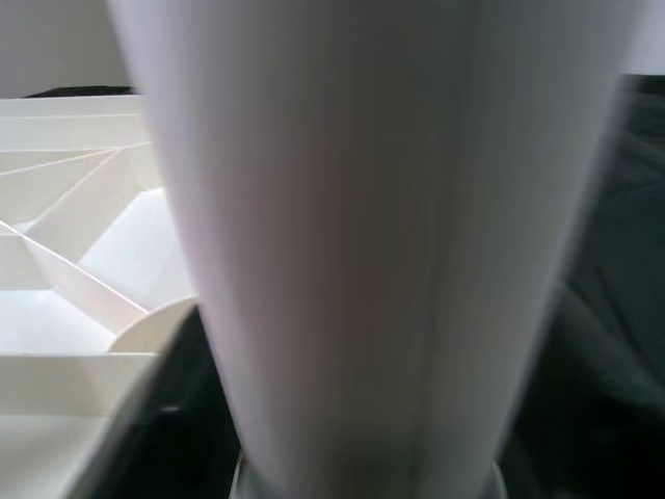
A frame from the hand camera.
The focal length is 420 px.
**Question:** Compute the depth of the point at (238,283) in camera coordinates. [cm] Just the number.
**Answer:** 6.5

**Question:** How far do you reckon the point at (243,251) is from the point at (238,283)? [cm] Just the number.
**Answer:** 0.6

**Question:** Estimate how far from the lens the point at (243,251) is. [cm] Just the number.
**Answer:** 6.2

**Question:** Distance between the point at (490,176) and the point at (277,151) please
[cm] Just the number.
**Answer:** 2.7

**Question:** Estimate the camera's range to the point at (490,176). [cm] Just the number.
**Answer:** 5.3

